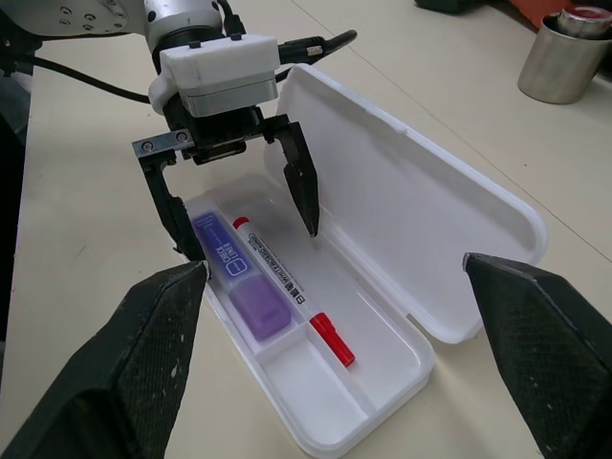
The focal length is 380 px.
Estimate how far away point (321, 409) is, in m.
0.208
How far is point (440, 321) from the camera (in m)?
0.225
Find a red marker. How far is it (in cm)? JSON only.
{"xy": [271, 263], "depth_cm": 24.9}
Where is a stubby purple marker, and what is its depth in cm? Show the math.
Location: (255, 298)
Endpoints: (220, 285), (252, 264)
Size in pixels = √((252 − 220)² + (285 − 264)²) = 38 px
Real size ≈ 2.4 cm
Distance = focal length × real size / size in pixels = 380 × 2.4 / 38 = 24.0 cm
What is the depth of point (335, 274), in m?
0.264
